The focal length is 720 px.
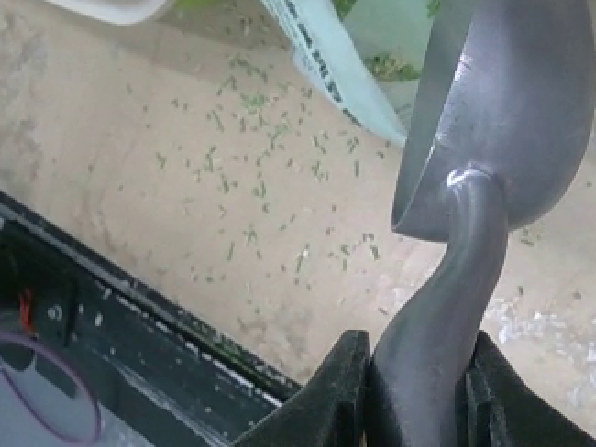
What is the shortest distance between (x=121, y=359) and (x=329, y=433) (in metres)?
0.613

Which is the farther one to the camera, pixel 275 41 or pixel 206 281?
pixel 206 281

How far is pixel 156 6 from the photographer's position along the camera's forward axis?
46.9 centimetres

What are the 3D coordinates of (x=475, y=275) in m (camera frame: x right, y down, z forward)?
(0.035, 0.010, 0.138)

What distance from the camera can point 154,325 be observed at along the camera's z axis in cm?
64.2

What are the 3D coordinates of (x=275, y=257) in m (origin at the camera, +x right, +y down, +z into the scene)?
(-0.015, 0.025, 0.543)

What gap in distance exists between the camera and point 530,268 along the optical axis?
16.11 inches

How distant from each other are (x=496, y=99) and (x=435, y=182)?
24mm

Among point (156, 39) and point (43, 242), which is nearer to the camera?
point (156, 39)

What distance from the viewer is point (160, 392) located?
0.644 m

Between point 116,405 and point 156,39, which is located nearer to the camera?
point 156,39

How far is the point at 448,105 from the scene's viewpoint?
0.163m

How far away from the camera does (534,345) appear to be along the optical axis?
1.351 feet

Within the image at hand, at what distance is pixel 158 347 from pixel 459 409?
1.809ft

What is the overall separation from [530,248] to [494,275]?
0.929ft

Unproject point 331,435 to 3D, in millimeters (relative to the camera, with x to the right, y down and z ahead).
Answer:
(4, 27, 91)

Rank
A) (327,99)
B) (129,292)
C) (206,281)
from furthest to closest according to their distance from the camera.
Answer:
1. (129,292)
2. (206,281)
3. (327,99)

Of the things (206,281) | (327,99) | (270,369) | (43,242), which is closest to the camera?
(327,99)

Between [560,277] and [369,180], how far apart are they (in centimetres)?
14.4

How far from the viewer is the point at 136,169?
63.9cm

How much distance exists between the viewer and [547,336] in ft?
1.331

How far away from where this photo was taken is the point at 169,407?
63.5cm
